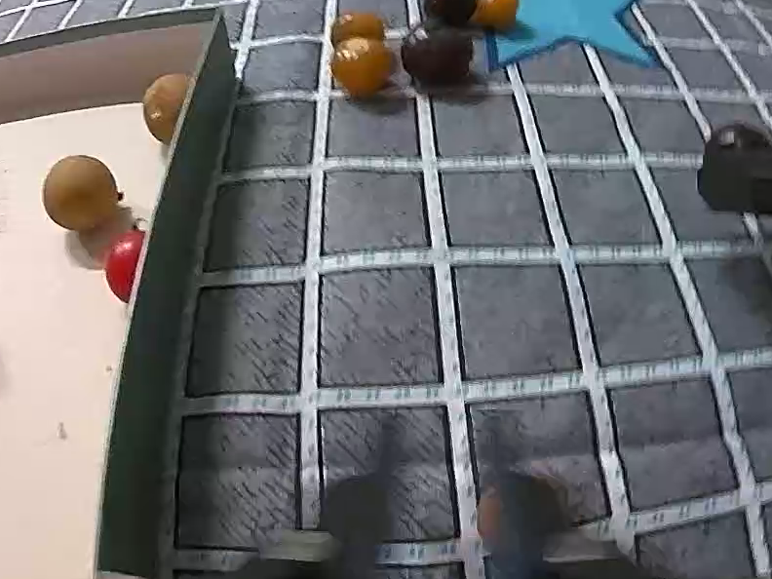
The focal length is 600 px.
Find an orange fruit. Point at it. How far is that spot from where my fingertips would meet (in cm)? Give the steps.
Where the fingertips would meet: pixel (443, 432), depth ≈ 13.1 cm
Orange fruit: pixel (365, 64), depth ≈ 21.5 cm
Ahead = object depth - fingertip depth = 21.5 - 13.1 = 8.4 cm
Right of the fingertips ≈ -3.0 cm
Down from the fingertips ≈ -11.4 cm
Total distance = √(ahead² + right² + down²) = √(8.4² + (-3.0)² + (-11.4)²) = 14.5 cm
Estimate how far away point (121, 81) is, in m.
0.215
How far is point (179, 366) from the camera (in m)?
0.155
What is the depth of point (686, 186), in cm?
20.8
